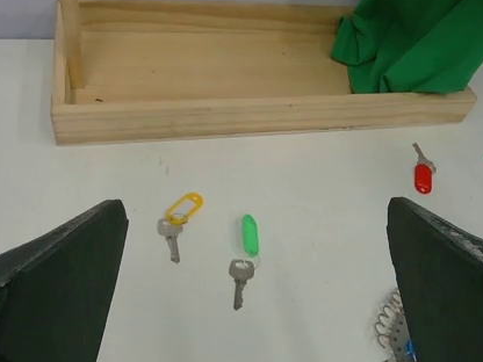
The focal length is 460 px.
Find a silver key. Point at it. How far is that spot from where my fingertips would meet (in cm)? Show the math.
Where the fingertips would meet: at (254, 207), depth ~ 14.9 cm
Silver key: at (243, 268), depth ~ 45.4 cm
Forward = object depth - fingertip depth = 45.4 - 14.9 = 30.5 cm
Right of the fingertips ~ -1.6 cm
Down from the fingertips ~ 10.1 cm
Straight-line distance = sqrt(forward**2 + right**2 + down**2) = sqrt(30.5**2 + (-1.6)**2 + 10.1**2) = 32.2 cm
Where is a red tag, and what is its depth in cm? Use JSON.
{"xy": [423, 173], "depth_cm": 58.7}
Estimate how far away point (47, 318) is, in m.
0.094
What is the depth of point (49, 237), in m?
0.109
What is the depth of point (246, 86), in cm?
63.8
